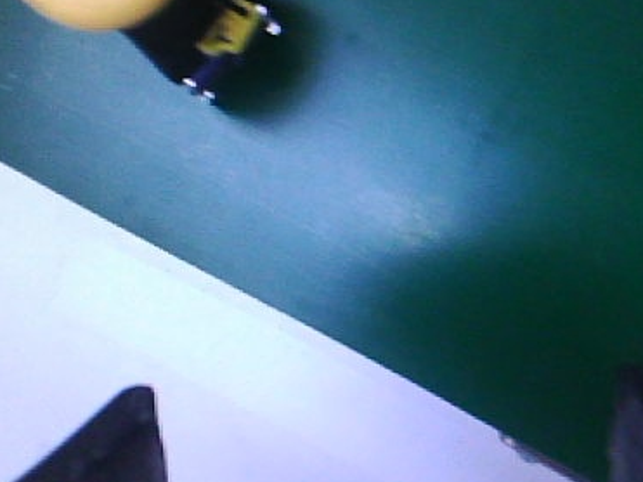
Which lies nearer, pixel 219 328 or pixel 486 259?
pixel 486 259

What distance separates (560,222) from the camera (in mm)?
222

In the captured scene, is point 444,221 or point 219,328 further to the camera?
point 219,328

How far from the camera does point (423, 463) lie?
11.71 inches

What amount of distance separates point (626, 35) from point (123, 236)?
185 millimetres

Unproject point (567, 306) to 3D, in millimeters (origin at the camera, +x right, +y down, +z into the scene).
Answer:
(65, 17, 221)

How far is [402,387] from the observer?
0.979ft

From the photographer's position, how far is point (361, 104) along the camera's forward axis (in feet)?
0.751

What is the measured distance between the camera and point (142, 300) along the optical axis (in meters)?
0.312

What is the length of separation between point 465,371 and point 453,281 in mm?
24

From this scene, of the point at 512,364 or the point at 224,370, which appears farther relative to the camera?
the point at 224,370

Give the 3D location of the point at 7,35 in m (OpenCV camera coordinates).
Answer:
(-0.086, -0.057, 0.242)

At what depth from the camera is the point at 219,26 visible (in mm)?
158

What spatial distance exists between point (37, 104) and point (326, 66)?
81mm

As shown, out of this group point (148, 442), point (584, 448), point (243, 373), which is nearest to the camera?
point (148, 442)

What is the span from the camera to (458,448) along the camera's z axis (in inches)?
11.65

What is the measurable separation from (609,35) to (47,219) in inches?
8.06

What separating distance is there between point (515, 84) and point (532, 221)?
1.45 inches

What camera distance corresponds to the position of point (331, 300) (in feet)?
0.753

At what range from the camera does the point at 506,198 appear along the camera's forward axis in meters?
0.224

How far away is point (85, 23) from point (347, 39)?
0.416 ft

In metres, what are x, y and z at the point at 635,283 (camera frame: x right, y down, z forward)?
(0.082, 0.011, 0.219)

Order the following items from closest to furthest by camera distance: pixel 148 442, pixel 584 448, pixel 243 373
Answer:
pixel 148 442 < pixel 584 448 < pixel 243 373
